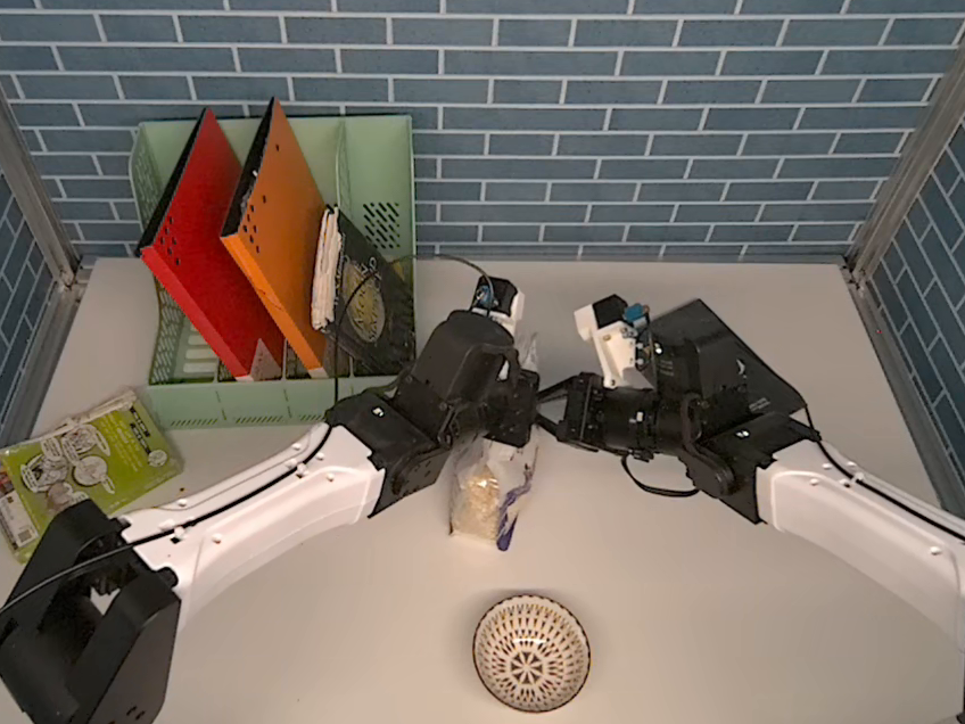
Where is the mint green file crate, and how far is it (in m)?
(360, 166), 1.056 m
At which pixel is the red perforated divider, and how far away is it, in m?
(181, 237), 0.865 m
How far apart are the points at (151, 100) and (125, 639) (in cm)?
79.1
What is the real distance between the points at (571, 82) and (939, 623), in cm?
73.5
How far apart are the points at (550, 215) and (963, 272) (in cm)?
52.9
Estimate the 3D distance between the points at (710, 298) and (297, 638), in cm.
73.0
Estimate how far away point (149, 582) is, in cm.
45.3
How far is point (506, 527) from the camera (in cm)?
93.5
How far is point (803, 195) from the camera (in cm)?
119.1
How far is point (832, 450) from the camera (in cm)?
61.5
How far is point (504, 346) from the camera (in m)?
0.647
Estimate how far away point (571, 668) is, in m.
0.836
